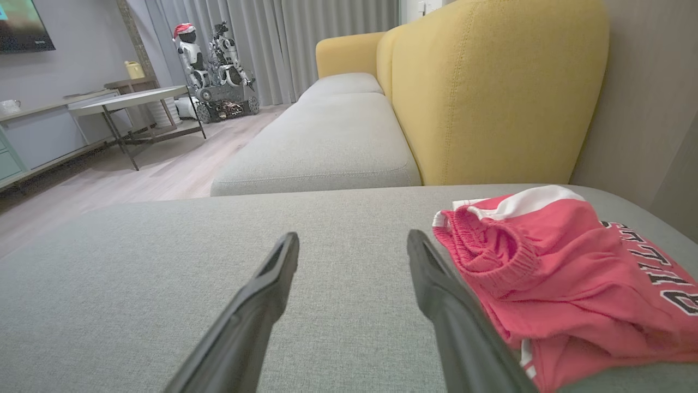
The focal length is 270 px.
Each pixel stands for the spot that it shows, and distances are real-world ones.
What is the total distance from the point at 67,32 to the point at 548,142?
350.2 cm

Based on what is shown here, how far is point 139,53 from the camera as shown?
2755mm

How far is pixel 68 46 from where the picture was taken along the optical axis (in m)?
2.12

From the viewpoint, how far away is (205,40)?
10.668 feet

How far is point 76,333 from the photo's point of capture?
270 millimetres

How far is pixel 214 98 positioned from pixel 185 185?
78.60 inches

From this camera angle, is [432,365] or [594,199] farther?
[594,199]

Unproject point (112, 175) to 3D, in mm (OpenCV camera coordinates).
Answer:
(-1686, -303, 1863)

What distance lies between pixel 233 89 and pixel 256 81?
451 millimetres

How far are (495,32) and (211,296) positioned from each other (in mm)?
591

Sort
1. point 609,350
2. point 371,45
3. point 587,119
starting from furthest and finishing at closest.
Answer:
point 371,45 → point 587,119 → point 609,350

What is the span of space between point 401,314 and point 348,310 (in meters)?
0.05

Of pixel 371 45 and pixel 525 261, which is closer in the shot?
pixel 525 261

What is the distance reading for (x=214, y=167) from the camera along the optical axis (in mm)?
1777

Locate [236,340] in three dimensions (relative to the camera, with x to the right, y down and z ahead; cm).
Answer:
(-2.7, 2.9, 6.4)

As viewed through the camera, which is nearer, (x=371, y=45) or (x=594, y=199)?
(x=594, y=199)

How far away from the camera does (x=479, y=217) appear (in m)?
0.24

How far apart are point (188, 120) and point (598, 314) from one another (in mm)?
3953

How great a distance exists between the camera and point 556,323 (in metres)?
0.18

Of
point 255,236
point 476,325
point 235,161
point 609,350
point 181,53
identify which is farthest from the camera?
point 181,53

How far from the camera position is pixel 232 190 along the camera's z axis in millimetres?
684

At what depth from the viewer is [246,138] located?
2.31 metres

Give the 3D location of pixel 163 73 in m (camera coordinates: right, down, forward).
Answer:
(-2.295, -1.783, 3.243)
